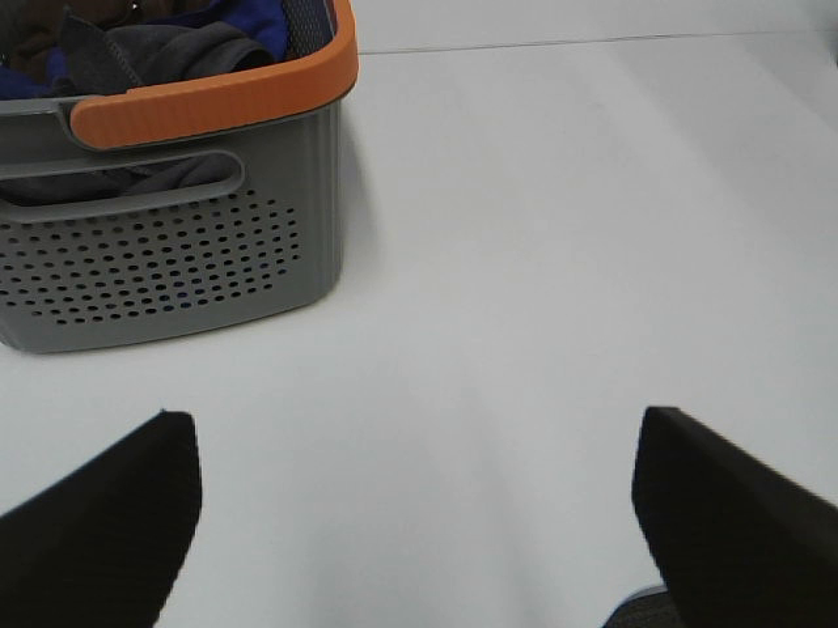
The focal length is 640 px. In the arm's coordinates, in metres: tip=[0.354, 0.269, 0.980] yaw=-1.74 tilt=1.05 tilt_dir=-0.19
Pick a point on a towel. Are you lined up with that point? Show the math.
Towel: pixel (177, 55)
Spot straight below the gripper: below the picture
Offset right in the picture ~ -0.159 m
Offset up in the picture ~ 0.366 m
Picture right, in the arm's axes = (cos(yaw), sin(yaw)) = (cos(-1.74), sin(-1.74)) = (-0.168, -0.986)
Picture up, in the arm's axes = (-sin(yaw), cos(yaw)) = (0.986, -0.168)
Move = offset right * picture right + offset up * picture up = -0.159 * (-0.168, -0.986) + 0.366 * (0.986, -0.168) = (0.388, 0.095) m
Target = tip + move = (0.354, 0.269) + (0.388, 0.095) = (0.742, 0.364) m
Distance to move = sqrt(0.388**2 + 0.095**2) = 0.399 m
Lined up (within 0.02 m)? 0.399 >= 0.02, so no
